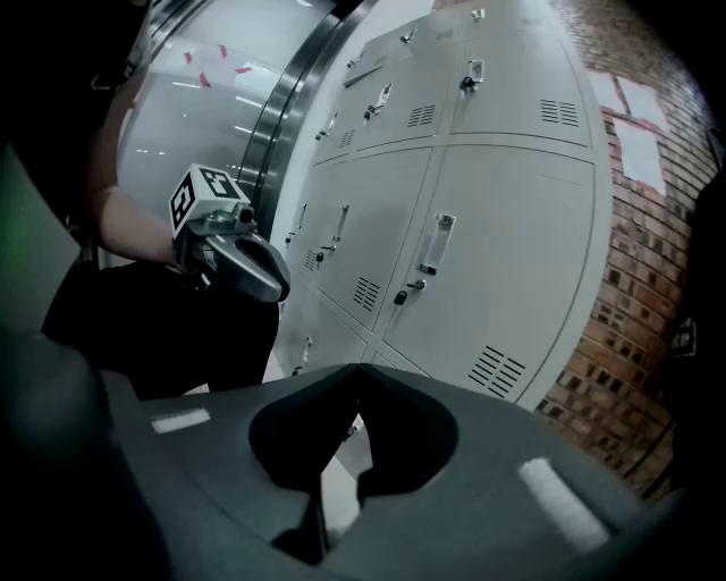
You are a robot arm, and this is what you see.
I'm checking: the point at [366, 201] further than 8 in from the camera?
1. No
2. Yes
2
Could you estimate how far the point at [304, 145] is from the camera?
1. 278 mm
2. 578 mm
2
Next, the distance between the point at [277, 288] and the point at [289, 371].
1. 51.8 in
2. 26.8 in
2
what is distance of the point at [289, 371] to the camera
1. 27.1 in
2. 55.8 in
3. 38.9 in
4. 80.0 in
1
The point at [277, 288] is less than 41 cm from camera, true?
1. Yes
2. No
1
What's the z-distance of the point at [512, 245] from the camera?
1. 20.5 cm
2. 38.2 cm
1
